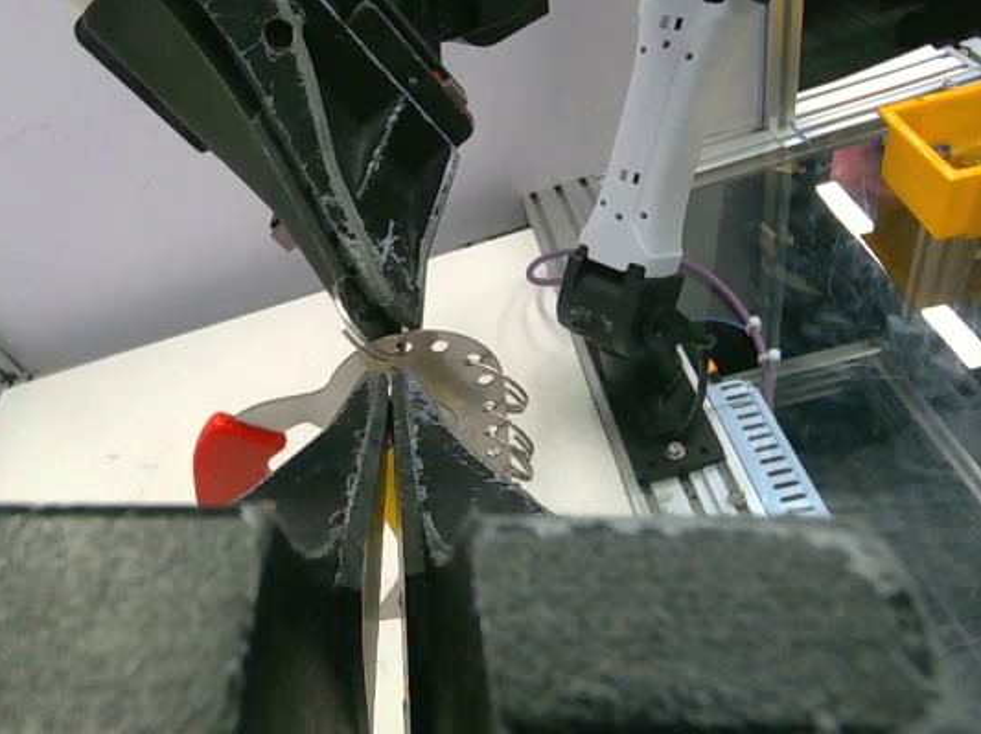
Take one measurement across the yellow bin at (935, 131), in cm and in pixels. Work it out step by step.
Physical size ≈ 12.8 cm
Edge pixels: (932, 94), (932, 234)
Apparent size = 234 - 94 = 140 px
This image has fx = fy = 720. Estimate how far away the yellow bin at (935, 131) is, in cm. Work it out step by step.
Distance from the camera = focal length × physical size / apparent size = 720 × 12.8 / 140 = 65.8 cm
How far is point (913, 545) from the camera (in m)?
0.473
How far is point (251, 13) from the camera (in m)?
0.181
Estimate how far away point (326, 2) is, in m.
0.199
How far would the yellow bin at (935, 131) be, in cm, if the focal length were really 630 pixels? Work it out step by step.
Distance from the camera = focal length × physical size / apparent size = 630 × 12.8 / 140 = 57.6 cm
